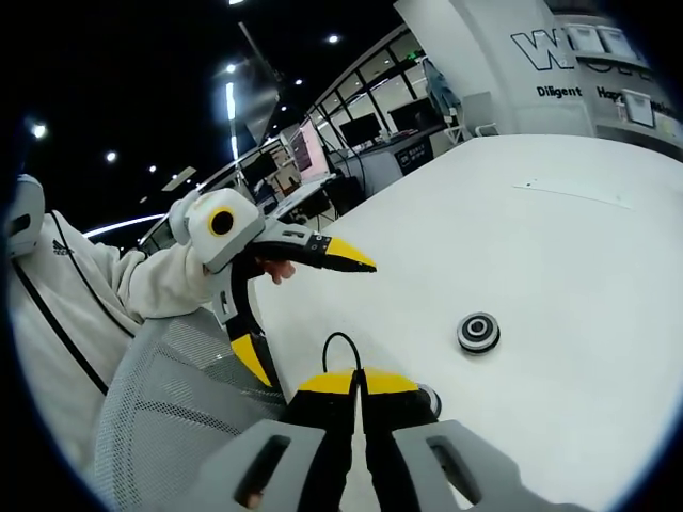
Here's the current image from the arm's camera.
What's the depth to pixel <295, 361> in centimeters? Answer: 29.1 cm
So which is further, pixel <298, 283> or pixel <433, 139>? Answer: Pixel <433, 139>
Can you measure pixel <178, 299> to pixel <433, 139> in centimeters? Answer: 253.1 cm
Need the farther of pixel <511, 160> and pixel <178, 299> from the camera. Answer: Pixel <511, 160>
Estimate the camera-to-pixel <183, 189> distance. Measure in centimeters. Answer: 427.2 cm
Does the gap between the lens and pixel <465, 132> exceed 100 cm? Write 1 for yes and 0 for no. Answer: 1
